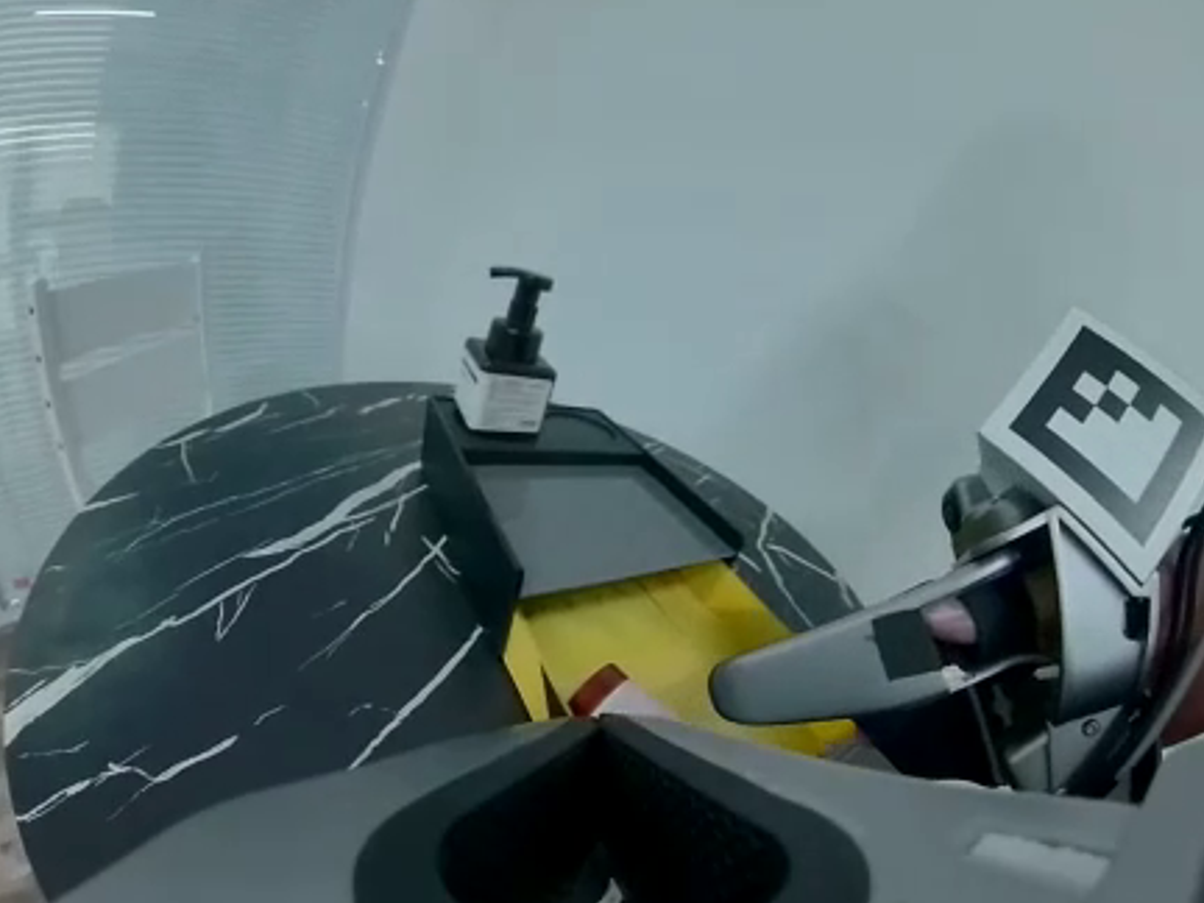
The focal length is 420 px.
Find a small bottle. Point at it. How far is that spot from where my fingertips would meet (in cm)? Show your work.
Where the fingertips would meet: at (630, 694), depth ≈ 11.0 cm
Small bottle: at (505, 383), depth ≈ 33.8 cm
Forward = object depth − fingertip depth = 33.8 − 11.0 = 22.8 cm
Right of the fingertips ≈ -8.8 cm
Down from the fingertips ≈ -15.2 cm
Total distance = √(forward² + right² + down²) = √(22.8² + (-8.8)² + (-15.2)²) = 28.8 cm
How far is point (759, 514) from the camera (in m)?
0.593
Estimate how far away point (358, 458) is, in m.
0.411
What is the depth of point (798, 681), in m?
0.123
